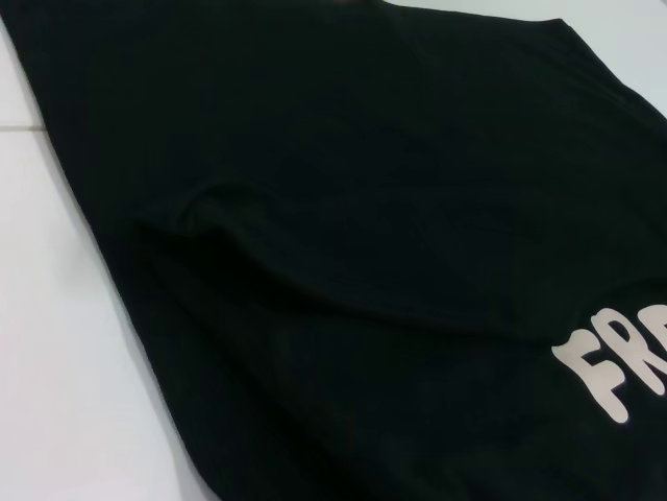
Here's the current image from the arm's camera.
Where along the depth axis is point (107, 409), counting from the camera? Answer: 21.1 cm, roughly.
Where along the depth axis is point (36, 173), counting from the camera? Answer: 27.0 cm, roughly.
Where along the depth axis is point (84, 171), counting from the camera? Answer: 27.8 cm, roughly.
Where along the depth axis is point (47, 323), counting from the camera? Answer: 22.5 cm, roughly.
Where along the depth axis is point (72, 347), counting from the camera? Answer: 22.2 cm, roughly.
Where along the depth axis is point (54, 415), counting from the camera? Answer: 20.4 cm, roughly.
